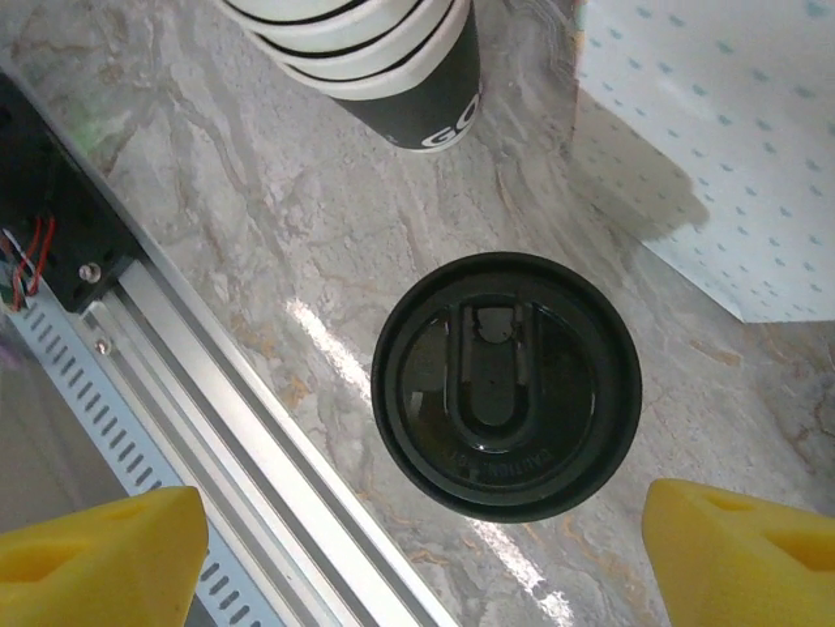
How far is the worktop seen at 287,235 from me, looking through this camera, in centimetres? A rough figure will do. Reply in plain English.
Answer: In this image, the depth of the worktop seen at 287,235 is roughly 32 cm.
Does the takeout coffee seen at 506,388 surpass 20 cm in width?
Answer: No.
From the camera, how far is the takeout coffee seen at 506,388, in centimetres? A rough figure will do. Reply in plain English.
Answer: Relative to the camera, the takeout coffee seen at 506,388 sits at a depth of 15 cm.
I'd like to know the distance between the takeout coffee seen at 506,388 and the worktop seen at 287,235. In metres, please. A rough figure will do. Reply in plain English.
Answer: The takeout coffee seen at 506,388 and the worktop seen at 287,235 sit about 0.21 m from each other.
